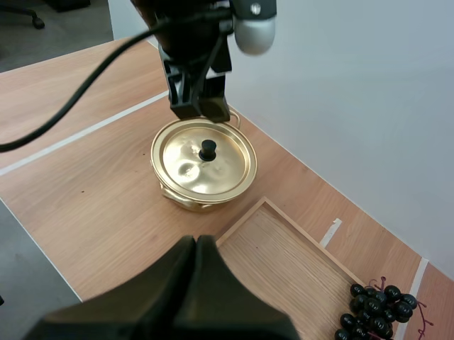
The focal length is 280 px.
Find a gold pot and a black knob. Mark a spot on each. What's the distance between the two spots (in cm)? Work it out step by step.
Gold pot: pixel (201, 177), depth ≈ 41.4 cm
Black knob: pixel (207, 154), depth ≈ 42.2 cm
Difference across the image ≈ 3.7 cm
Depth difference = 42.2 - 41.4 = 0.8 cm
Total distance = √(difference across the image² + depth difference²) = √(3.7² + 0.8²) = 3.8 cm
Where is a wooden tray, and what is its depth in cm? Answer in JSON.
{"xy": [270, 254], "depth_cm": 43.6}
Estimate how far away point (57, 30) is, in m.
1.777
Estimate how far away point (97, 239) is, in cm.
39.8
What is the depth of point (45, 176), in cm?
43.4
